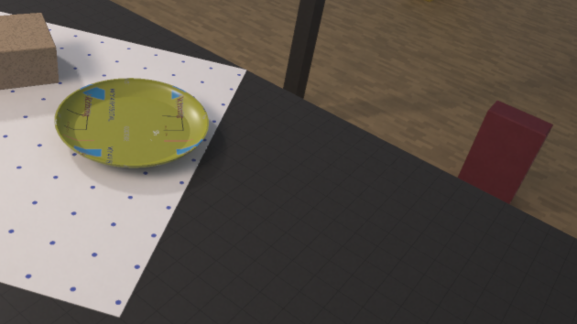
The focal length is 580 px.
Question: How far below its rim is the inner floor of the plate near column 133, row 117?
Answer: ~0.4in

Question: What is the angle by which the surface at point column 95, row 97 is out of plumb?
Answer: ~62 degrees

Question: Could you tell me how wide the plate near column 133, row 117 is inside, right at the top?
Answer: ~5.1in

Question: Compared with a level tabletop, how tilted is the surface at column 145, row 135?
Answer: ~0 degrees

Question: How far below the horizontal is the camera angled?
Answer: ~38 degrees

